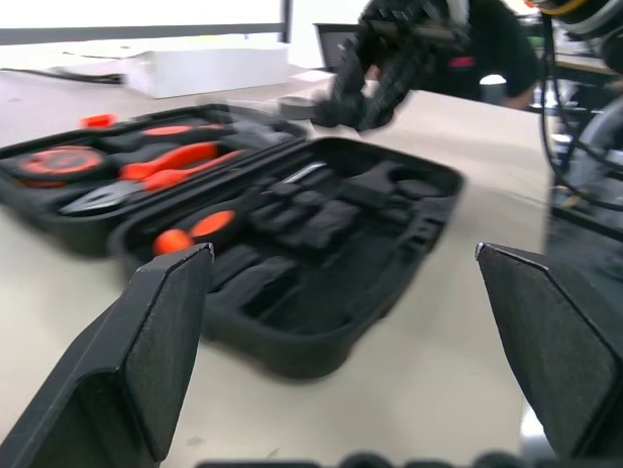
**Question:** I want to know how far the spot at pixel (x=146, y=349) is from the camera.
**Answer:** The spot at pixel (x=146, y=349) is at a depth of 6.5 cm.

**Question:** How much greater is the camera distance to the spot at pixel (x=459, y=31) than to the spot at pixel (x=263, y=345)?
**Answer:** The spot at pixel (x=459, y=31) is farther from the camera than the spot at pixel (x=263, y=345) by 9.4 cm.

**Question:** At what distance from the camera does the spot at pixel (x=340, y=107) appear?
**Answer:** From the lens, the spot at pixel (x=340, y=107) is about 28.9 cm away.

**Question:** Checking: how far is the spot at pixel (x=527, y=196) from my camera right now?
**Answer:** The spot at pixel (x=527, y=196) is at a depth of 37.1 cm.

